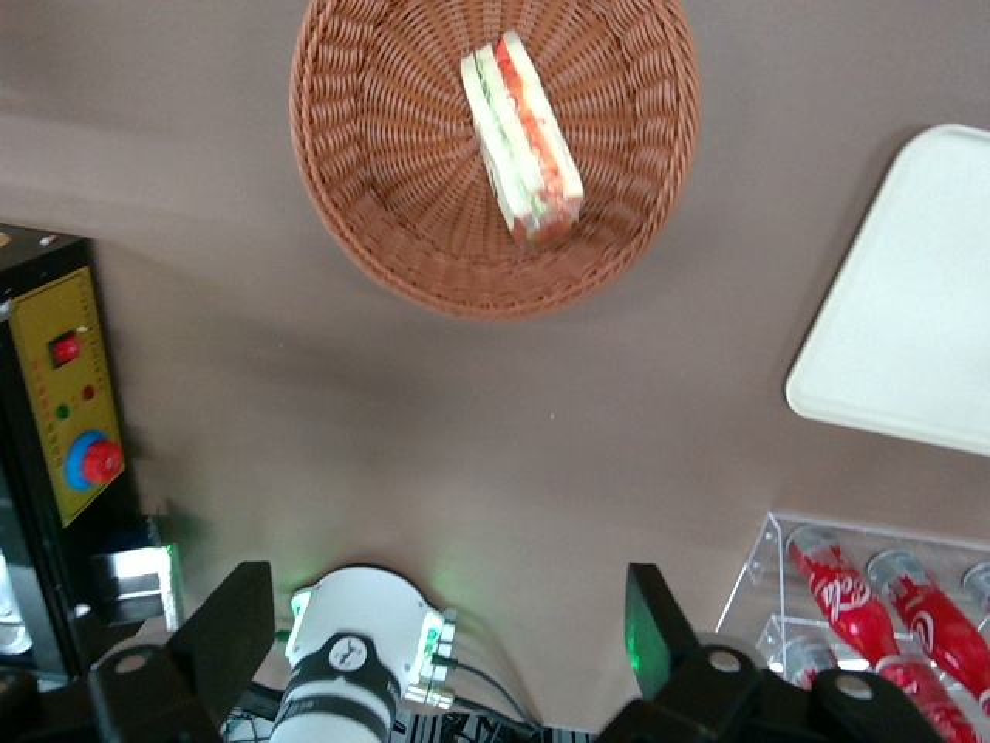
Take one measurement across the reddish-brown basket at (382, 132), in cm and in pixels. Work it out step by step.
Actual size ≈ 29.0 cm
Edges: (297, 159), (690, 159)
Apparent size = 690 - 297 = 393 px
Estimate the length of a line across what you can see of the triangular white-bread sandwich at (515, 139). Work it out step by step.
Actual size ≈ 5.3 cm
Edges: (482, 154), (556, 123)
Apparent size = √((556 - 482)² + (154 - 123)²) = 80 px
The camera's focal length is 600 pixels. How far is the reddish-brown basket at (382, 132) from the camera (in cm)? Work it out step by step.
Depth = focal length · actual size / apparent size = 600 · 29.0 / 393 = 44.3 cm
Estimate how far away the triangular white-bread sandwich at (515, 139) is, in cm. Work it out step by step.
Depth = focal length · actual size / apparent size = 600 · 5.3 / 80 = 39.8 cm
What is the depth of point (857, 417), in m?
0.58
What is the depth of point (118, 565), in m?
0.63
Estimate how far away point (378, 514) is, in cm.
67.6
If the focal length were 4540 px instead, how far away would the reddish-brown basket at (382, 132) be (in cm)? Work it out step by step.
Depth = focal length · actual size / apparent size = 4540 · 29.0 / 393 = 335.0 cm
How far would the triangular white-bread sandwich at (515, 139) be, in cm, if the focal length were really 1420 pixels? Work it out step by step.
Depth = focal length · actual size / apparent size = 1420 · 5.3 / 80 = 94.1 cm
